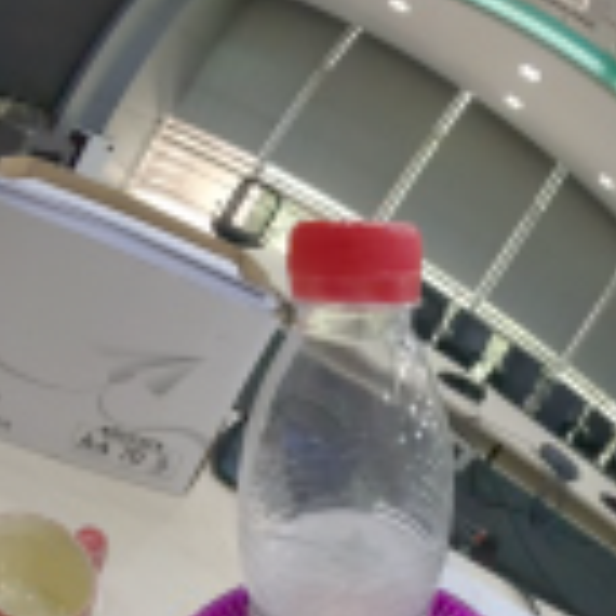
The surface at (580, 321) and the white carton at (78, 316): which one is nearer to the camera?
the white carton at (78, 316)
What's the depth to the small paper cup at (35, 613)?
0.17 m
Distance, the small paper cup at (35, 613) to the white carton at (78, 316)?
0.23 m
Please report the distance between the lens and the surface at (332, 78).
4.73 m
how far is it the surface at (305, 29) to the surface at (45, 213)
5.33 m
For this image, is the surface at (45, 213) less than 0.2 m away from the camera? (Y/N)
N
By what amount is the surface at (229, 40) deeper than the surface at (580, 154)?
0.82 m
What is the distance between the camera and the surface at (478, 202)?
4.85 m
